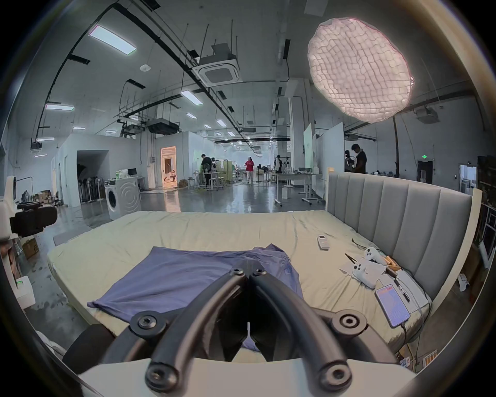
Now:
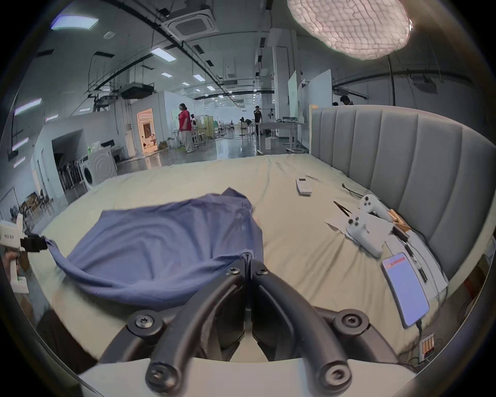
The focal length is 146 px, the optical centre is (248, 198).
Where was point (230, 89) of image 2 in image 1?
[248, 135]
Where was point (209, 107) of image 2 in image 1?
[227, 151]
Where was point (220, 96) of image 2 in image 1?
[239, 141]
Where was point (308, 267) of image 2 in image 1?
[328, 295]
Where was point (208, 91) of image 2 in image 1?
[228, 136]
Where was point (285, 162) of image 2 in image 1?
[307, 219]
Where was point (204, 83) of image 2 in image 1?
[225, 128]
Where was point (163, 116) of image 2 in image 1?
[185, 155]
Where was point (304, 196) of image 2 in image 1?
[323, 250]
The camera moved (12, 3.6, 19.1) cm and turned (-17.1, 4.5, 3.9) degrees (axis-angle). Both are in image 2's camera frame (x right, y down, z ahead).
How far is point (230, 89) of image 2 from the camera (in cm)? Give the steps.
Same point in image 1: (248, 135)
Lens distortion: too large to triangulate
Estimated depth: about 603.9 cm
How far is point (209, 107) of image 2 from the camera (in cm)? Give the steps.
Same point in image 1: (227, 151)
Lens distortion: too large to triangulate
Estimated depth: about 619.1 cm
